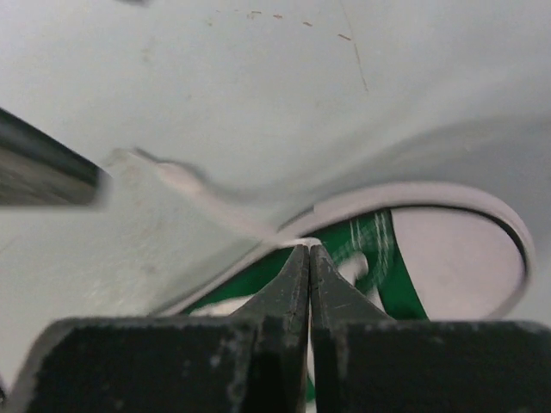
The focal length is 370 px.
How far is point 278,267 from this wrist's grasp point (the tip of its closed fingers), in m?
0.04

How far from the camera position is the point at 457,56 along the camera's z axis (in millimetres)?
171

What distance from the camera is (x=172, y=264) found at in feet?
0.78

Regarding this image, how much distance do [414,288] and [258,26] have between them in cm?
14.9

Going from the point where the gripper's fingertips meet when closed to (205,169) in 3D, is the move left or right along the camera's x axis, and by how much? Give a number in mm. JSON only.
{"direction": "left", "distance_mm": 53}

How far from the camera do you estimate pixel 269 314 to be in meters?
0.08

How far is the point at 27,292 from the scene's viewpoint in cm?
26.6

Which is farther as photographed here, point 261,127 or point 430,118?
point 261,127

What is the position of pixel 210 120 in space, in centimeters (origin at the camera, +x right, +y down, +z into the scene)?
(-3.5, -4.7, 20.6)

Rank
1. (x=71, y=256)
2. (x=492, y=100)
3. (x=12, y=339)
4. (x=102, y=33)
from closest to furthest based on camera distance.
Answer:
(x=492, y=100) < (x=102, y=33) < (x=71, y=256) < (x=12, y=339)

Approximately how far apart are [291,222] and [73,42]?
0.15 metres

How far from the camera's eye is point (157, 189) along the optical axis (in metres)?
0.23

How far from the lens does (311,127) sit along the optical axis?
196 mm

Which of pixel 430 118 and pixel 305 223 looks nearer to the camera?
pixel 430 118

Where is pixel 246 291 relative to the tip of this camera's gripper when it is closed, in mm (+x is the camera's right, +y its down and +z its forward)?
(-28, 26, 45)

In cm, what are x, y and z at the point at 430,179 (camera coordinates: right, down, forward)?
(8.2, -1.4, 19.0)

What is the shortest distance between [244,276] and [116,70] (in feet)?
0.43

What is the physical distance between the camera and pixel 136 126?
0.710ft

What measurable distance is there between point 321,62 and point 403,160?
6.6 cm

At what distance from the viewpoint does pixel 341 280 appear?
0.337 ft

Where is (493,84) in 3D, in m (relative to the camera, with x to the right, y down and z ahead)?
(0.107, -0.060, 0.171)

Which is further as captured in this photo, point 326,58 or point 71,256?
point 71,256

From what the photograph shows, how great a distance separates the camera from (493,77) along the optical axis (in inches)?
6.71

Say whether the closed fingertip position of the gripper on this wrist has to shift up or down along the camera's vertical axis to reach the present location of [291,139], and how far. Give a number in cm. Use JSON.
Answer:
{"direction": "up", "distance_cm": 5.4}

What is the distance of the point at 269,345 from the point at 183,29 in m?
0.19

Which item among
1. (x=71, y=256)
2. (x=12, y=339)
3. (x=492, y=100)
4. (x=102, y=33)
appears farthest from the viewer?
(x=12, y=339)
